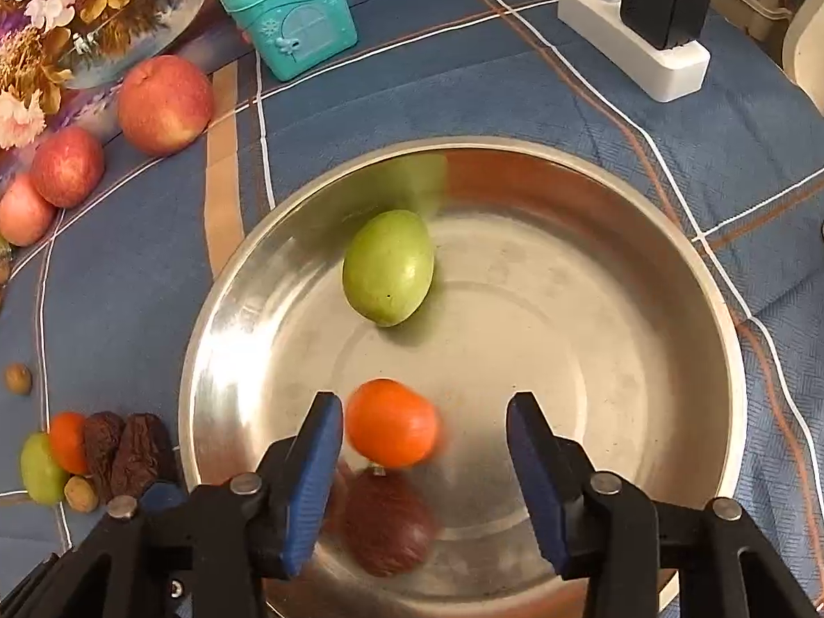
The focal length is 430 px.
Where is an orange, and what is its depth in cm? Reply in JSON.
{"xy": [392, 423], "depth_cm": 14.7}
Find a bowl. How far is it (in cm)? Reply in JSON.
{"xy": [667, 234], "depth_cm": 15.0}
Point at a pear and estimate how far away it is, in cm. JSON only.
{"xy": [389, 276], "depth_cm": 16.8}
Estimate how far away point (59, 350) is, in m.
0.23
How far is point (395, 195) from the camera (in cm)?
19.8
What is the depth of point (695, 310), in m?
0.14
